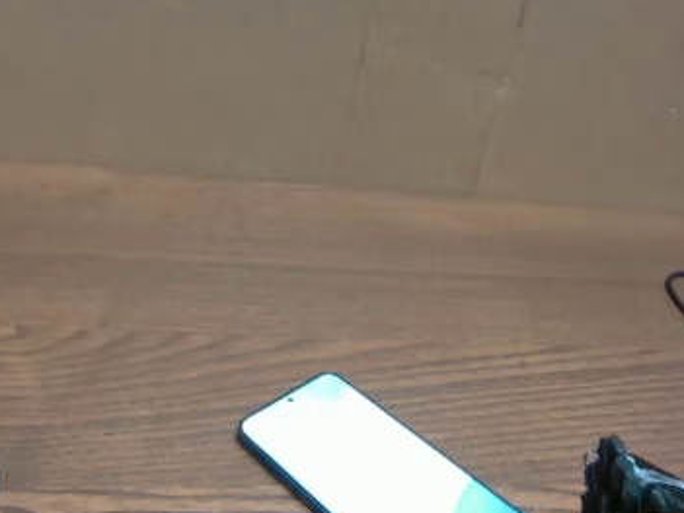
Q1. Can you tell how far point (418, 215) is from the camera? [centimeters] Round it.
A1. 61 cm

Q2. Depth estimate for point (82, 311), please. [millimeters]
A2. 394 mm

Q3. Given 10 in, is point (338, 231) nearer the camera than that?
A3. no

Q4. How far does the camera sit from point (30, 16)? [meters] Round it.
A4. 0.51 m

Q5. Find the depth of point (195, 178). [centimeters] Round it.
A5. 60 cm

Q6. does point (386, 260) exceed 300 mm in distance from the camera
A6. yes

